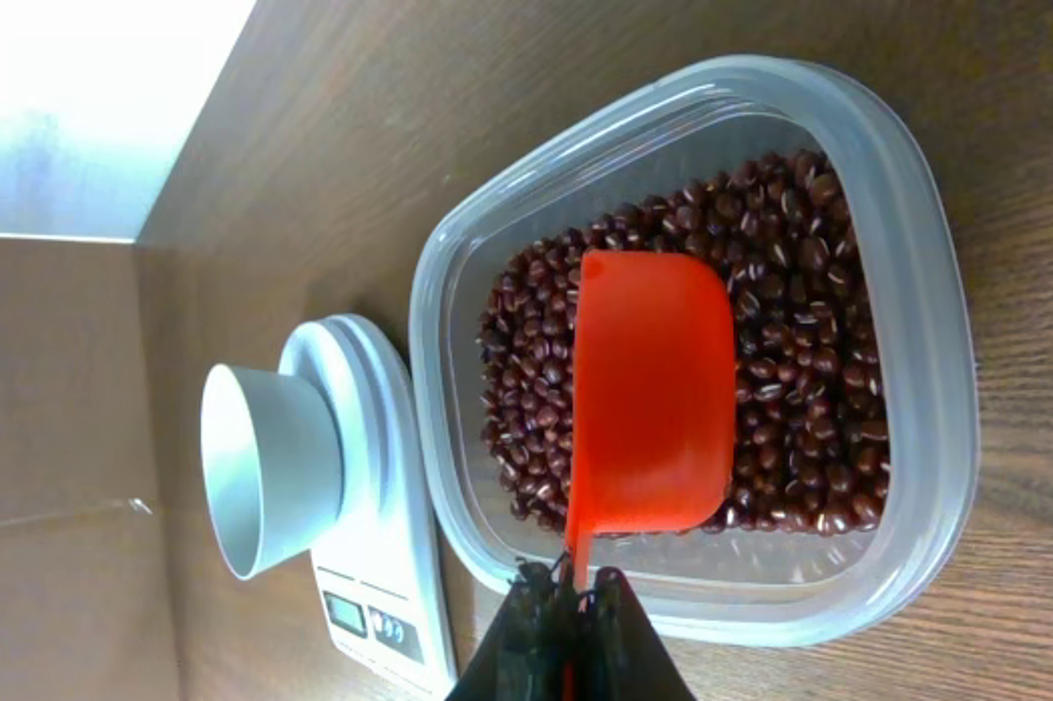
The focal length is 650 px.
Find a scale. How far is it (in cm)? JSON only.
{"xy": [376, 569], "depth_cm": 37.3}
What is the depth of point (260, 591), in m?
0.64
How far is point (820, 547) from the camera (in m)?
0.15
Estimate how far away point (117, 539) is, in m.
0.99
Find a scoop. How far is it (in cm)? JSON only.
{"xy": [654, 440], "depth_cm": 10.5}
